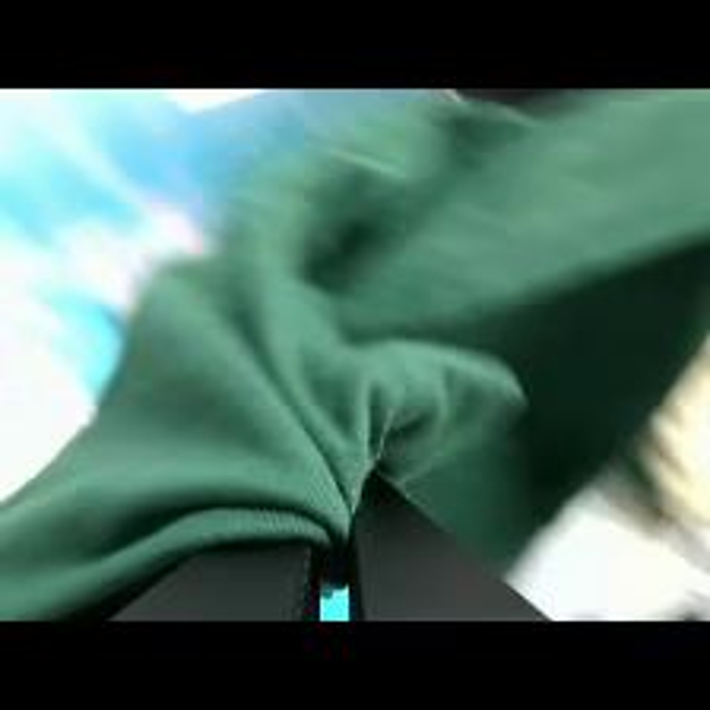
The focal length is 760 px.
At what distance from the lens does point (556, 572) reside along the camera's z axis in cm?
78.7

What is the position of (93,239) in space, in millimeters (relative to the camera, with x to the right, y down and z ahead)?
(-244, -132, 784)

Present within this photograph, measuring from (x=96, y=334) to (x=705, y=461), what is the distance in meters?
0.669

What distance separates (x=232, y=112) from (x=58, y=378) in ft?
1.502

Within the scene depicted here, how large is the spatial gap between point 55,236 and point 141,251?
0.085m

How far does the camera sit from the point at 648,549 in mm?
847

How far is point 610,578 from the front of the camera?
804 mm

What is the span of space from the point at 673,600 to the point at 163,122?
78.6 cm

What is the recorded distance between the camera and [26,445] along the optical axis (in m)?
0.643

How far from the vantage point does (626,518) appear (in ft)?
2.829

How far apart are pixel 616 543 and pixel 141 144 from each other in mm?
701

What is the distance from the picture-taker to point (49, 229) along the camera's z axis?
76.9 cm

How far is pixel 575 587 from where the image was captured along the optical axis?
0.781 meters

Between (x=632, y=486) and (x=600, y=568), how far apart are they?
13.3 cm

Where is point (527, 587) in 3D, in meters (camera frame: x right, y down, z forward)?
(0.197, 0.222, 0.763)

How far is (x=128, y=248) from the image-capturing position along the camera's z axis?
0.793 m

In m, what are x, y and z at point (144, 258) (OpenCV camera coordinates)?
(-0.195, -0.114, 0.794)

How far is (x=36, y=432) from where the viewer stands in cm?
65.2
